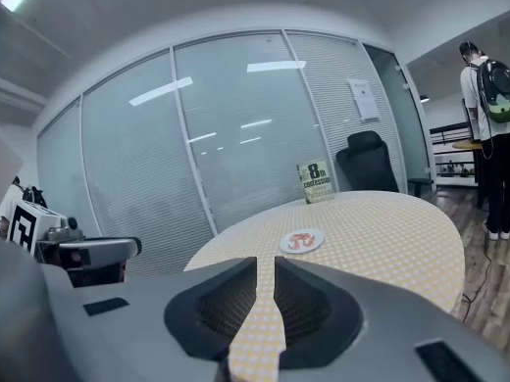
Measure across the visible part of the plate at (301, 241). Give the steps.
True span ≈ 15.3 cm
Opposite edges: (279, 245), (324, 237)
Apparent span = √((324 - 279)² + (245 - 237)²) = 46 px
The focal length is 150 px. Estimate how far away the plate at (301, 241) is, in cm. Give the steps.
Distance = focal length · true span / apparent span = 150 · 15.3 / 46 = 49.9 cm
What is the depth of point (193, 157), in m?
1.045
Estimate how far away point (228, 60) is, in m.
1.045
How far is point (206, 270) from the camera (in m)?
0.070
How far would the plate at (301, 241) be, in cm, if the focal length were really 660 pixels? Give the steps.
Distance = focal length · true span / apparent span = 660 · 15.3 / 46 = 219.5 cm
